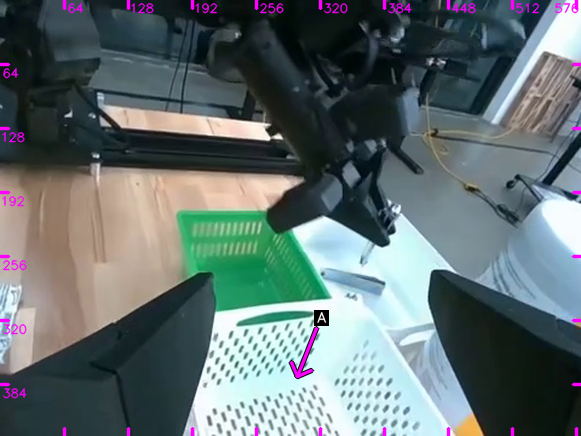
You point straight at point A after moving 0.005 m to the left and 0.188 m down.
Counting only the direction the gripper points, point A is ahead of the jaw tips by 0.170 m.
